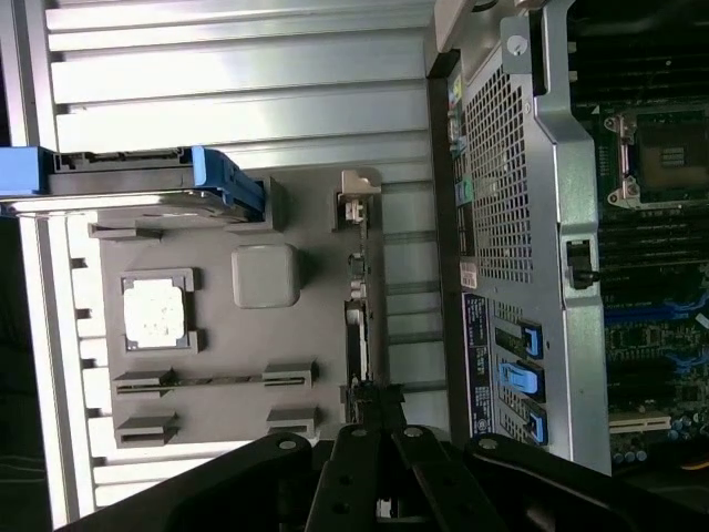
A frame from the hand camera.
- Straight-line distance, the point at 254,453 to the gpu at 355,316? Measure in meters.
- 0.170 m
- Estimate depth: the point at 277,298. Measure in meters.
- 0.194 m
- From the camera's point of view, is the gpu at 355,316 or the point at 78,114 farther away?
- The point at 78,114
- What's the camera depth reading for the point at 254,453? Measure in meters.
- 0.096 m
- Seen from the camera, which is farther off, the point at 532,395 or the point at 607,151?
- The point at 607,151
- Is the point at 473,20 further away from the camera than the point at 222,164?
- Yes
- Using depth, how far is the point at 532,395 from the point at 607,151? Measure in meters.
- 0.212 m
